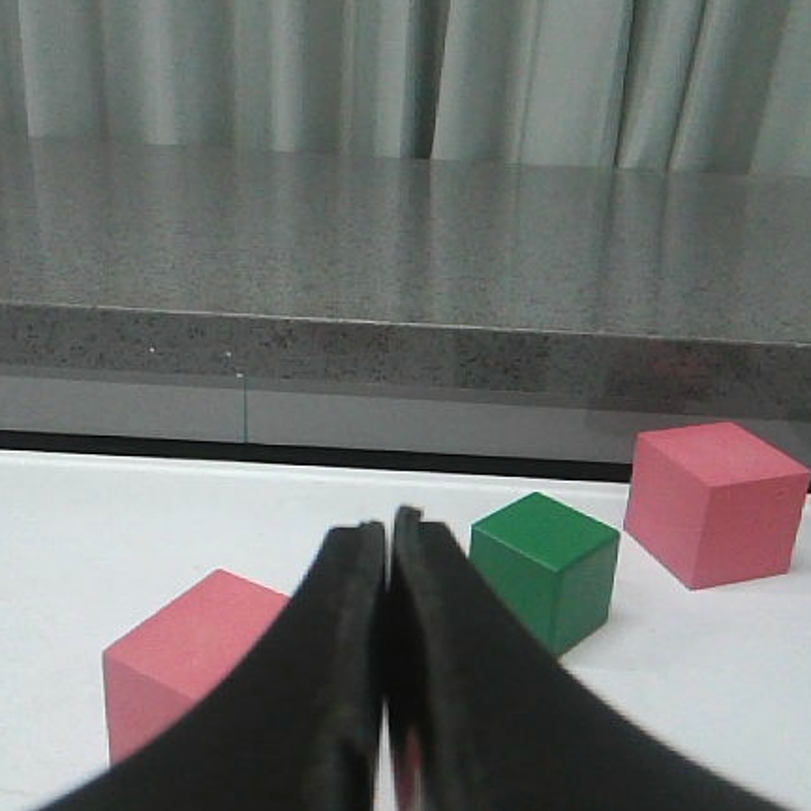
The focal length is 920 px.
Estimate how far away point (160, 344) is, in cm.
54.0
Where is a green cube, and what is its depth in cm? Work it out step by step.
Location: (545, 554)
Edges: (507, 507), (605, 618)
Apparent size = √((605 - 507)² + (618 - 507)²) = 148 px
Physical size ≈ 6.8 cm
Distance = focal length × physical size / apparent size = 920 × 6.8 / 148 = 42.3 cm
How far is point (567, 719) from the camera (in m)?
0.073
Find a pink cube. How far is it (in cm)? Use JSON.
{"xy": [716, 502], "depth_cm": 44.5}
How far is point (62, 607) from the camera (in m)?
0.432
